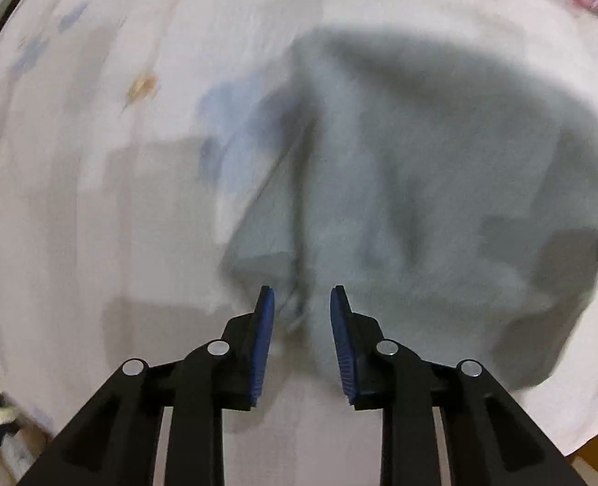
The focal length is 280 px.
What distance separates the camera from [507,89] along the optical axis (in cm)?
19.1

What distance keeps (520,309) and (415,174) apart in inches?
6.16

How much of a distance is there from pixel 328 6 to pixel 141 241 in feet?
0.948

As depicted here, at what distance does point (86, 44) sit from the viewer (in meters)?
0.239

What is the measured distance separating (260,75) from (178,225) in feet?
0.484

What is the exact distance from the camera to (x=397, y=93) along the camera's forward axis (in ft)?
0.651

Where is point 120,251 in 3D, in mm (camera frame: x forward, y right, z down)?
(232, -169, 11)

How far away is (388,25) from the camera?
201 millimetres

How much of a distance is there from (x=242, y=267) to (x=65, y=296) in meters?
0.234

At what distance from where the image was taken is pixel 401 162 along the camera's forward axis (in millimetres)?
203

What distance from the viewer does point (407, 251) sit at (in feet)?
0.679

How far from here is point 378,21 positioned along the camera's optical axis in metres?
0.202

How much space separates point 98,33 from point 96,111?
0.157 meters

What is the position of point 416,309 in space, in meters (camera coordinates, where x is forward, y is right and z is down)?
(0.205, 0.091, 0.053)

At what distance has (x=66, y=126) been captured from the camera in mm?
235

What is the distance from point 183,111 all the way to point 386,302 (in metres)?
0.238

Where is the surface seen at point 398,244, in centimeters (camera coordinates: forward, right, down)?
(20.8, 7.6, 0.2)

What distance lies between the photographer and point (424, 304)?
204 millimetres
